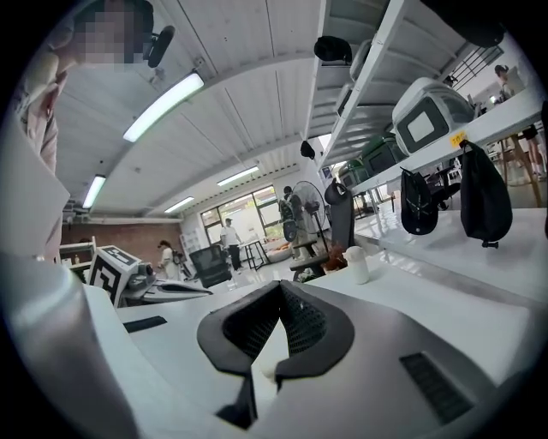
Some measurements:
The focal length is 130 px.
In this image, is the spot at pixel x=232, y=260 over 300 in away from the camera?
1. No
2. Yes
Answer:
1.
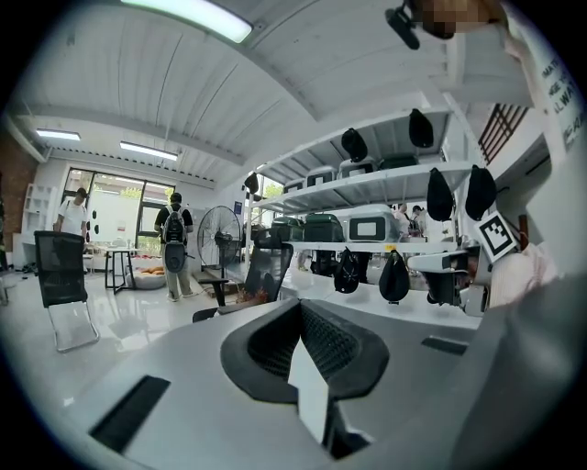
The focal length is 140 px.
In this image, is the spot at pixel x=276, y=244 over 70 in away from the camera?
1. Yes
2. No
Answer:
2.
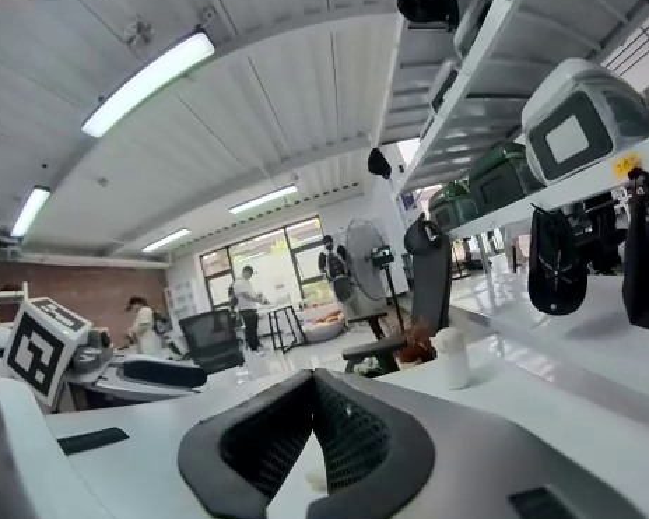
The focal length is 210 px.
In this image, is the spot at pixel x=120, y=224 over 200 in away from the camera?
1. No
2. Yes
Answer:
1.
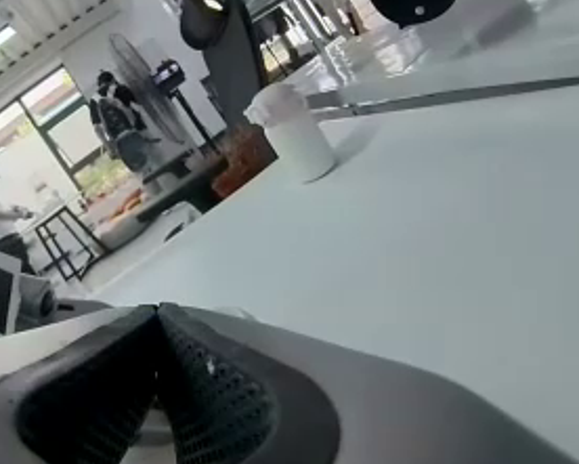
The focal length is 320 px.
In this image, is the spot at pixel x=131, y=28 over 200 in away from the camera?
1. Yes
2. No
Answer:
2.
